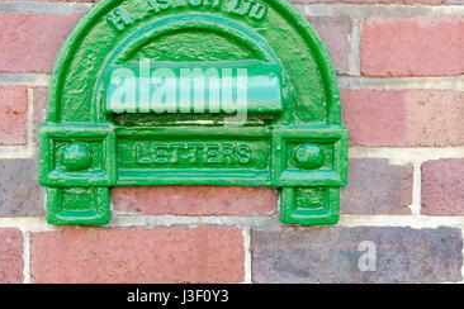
The range from the camera to the mail slot opening is 0.714 m.
Measured end to end, the mail slot opening is approximately 0.166 m.
The green letter box @ (192, 100) has a depth from the camera of 0.713 m.
Taking depth into account, the mail slot opening @ (194, 93) and the green letter box @ (192, 100) are 0.008 m apart.
